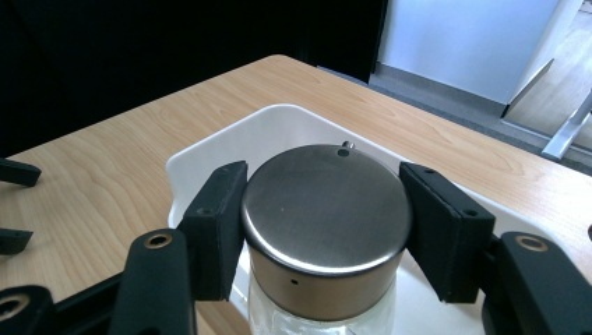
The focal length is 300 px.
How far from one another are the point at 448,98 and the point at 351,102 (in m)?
1.518

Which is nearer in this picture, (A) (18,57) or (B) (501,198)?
(B) (501,198)

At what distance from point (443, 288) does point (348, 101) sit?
408mm

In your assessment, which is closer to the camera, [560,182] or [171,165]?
[171,165]

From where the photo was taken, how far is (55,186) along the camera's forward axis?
0.333 meters

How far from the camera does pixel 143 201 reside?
31.3cm

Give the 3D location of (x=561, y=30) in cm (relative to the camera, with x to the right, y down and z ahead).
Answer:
(147.5, -76.4, 166.4)

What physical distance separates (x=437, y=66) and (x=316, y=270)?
191.7 cm

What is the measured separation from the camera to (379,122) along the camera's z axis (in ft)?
1.357

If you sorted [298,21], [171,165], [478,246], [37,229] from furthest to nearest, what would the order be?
[298,21] > [37,229] > [171,165] > [478,246]

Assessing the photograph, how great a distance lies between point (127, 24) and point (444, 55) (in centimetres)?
152.6

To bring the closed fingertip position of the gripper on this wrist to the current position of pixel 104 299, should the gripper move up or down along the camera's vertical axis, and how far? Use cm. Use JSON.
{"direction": "down", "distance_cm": 1.9}

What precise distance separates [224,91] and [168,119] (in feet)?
0.337

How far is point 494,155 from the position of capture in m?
0.356

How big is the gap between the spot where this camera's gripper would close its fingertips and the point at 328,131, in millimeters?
149

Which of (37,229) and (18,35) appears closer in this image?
(37,229)

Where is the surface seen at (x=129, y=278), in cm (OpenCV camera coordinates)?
(-3.0, 2.0, 5.5)

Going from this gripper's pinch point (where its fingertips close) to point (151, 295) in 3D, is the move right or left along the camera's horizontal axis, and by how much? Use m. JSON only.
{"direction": "left", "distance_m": 0.033}

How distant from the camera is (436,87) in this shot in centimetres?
174.0

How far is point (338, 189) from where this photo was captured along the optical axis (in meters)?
0.080

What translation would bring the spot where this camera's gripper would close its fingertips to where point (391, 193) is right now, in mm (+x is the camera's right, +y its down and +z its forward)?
(16, -2, -33)

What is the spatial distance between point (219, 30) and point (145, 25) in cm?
29.0

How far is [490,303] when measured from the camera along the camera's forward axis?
6.7 cm

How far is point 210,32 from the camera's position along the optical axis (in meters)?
1.200

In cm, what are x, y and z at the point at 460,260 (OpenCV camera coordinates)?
(3.9, 2.2, 7.0)

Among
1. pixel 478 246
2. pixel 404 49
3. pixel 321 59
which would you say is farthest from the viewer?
pixel 404 49

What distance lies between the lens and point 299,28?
138.9 centimetres
